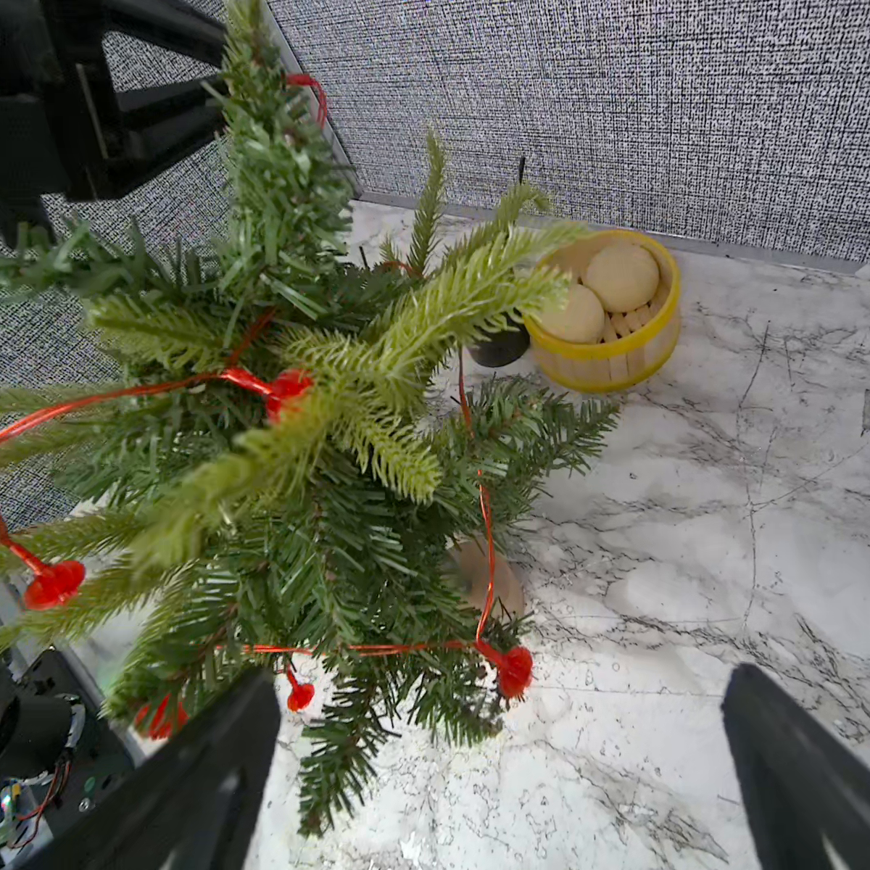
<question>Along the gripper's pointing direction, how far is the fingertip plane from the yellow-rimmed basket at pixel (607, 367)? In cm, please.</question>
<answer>Projected onto the approach axis, the distance from the fingertips to the yellow-rimmed basket at pixel (607, 367) comes to 39.5 cm.</answer>
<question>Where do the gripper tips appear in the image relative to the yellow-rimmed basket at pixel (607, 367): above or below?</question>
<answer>In the image, the gripper tips are below the yellow-rimmed basket at pixel (607, 367).</answer>
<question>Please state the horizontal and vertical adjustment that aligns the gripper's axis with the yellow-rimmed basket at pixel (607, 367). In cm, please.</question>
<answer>To center the yellow-rimmed basket at pixel (607, 367) on the tool axis, the gripper moves 10.3 cm right and 8.3 cm down.</answer>
